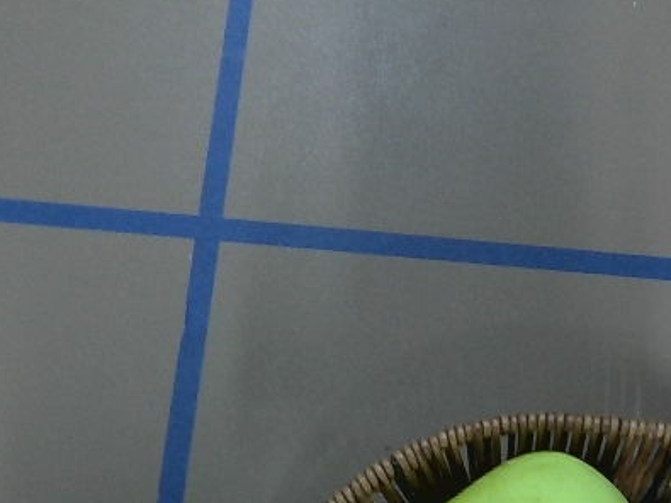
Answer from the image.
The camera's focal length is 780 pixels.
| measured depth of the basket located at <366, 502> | 257 mm |
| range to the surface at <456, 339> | 308 mm |
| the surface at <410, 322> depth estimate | 310 mm |
